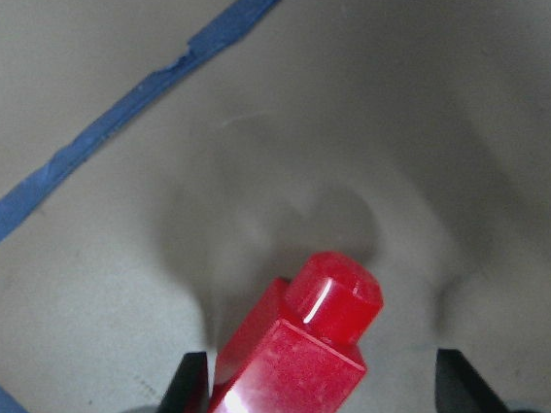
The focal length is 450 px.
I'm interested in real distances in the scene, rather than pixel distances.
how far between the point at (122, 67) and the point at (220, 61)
Looks like 0.029m.
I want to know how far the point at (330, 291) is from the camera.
Roughly 0.127m from the viewpoint.
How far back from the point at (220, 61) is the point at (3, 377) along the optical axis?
0.023m behind.
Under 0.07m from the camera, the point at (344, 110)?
no
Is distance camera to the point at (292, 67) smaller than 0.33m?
yes
